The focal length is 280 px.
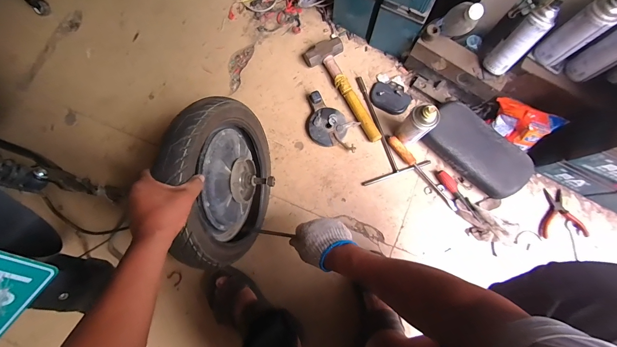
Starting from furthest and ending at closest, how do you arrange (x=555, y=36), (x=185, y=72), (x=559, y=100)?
(x=185, y=72) → (x=559, y=100) → (x=555, y=36)

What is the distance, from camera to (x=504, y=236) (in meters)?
0.730

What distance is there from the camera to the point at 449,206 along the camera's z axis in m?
0.757

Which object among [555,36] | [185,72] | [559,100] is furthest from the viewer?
[185,72]

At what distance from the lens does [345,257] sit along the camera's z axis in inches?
18.87

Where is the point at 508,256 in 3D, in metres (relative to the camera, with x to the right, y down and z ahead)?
(0.530, 0.220, 0.731)

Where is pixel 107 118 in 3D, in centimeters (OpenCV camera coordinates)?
(-60.7, -16.5, 83.2)

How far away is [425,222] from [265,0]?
840 millimetres

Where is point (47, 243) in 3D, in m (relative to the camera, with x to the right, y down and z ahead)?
(-0.335, 0.090, 0.354)

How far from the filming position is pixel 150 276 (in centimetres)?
34.2

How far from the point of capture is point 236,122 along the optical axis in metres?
0.578

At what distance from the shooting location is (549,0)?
1.797 feet

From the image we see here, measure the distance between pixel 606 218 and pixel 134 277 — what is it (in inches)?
43.76

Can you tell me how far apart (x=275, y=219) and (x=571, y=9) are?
790 millimetres

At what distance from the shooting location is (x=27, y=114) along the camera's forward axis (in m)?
0.823

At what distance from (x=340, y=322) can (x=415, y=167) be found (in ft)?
1.584

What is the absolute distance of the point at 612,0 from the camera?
503mm

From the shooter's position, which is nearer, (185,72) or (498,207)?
(498,207)

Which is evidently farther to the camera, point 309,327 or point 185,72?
point 185,72

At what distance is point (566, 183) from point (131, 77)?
4.287 feet

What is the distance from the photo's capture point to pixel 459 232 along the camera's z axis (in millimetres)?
752

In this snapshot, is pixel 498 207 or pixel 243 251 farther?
pixel 498 207

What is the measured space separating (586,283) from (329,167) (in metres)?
0.549
